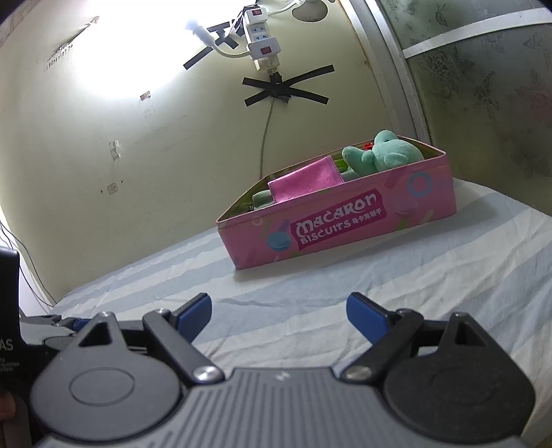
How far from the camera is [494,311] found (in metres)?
0.14

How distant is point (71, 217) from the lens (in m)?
0.58

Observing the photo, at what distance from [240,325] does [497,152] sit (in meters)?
0.52

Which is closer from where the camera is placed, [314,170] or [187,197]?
[314,170]

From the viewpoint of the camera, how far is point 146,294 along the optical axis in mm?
393

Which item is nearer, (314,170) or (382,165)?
(382,165)

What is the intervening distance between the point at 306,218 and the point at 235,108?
0.41 metres

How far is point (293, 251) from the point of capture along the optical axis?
1.050ft

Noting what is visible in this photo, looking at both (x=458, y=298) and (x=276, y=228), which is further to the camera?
(x=276, y=228)

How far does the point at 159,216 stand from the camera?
2.046 ft

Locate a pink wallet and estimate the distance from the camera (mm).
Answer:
[305,181], 353 mm

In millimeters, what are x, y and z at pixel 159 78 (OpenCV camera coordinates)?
(-311, -395, 503)

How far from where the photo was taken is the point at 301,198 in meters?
0.28

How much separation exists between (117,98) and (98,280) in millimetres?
525

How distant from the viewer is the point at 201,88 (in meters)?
0.53

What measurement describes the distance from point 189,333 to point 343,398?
0.265ft

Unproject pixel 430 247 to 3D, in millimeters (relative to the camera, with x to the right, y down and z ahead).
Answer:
(150, 12, 236)

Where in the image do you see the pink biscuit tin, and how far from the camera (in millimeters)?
(338, 224), 294 millimeters

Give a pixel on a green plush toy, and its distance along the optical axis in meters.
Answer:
(383, 152), 0.300 meters

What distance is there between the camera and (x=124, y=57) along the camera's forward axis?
46.1 cm
